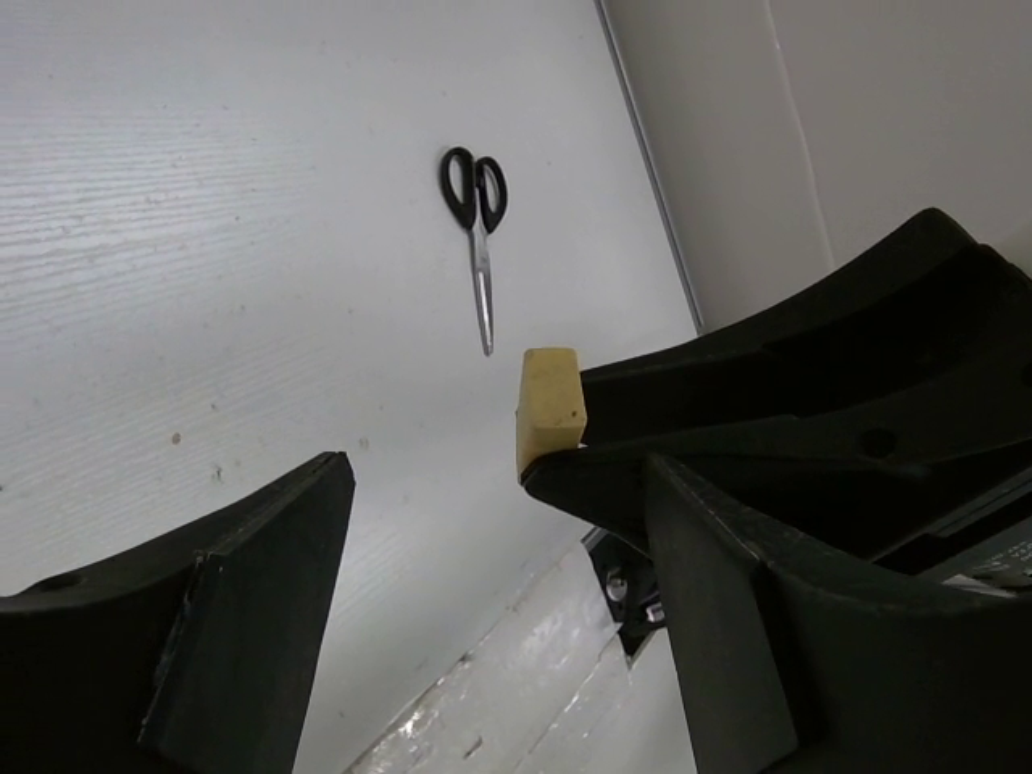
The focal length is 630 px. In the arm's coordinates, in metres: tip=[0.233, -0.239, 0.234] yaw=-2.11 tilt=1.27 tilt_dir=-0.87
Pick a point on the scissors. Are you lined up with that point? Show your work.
Scissors: at (476, 200)
Going straight down, the gripper lands at: (169, 508)
Error right in the image ≈ 0.189 m
Error up in the image ≈ 0.240 m
Image right, in the arm's axes = (cos(yaw), sin(yaw)) = (cos(-2.11), sin(-2.11)) = (-0.513, -0.858)
Image up, in the arm's axes = (-sin(yaw), cos(yaw)) = (0.858, -0.513)
Move = error right × image right + error up × image up = 0.189 × (-0.513, -0.858) + 0.240 × (0.858, -0.513) = (0.109, -0.285) m
Target = tip + move = (0.233, -0.239) + (0.109, -0.285) = (0.342, -0.524) m
Length of the move = √(0.109² + (-0.285)²) = 0.305 m
Lined up (within 0.02 m)? 0.305 ≥ 0.02, so no
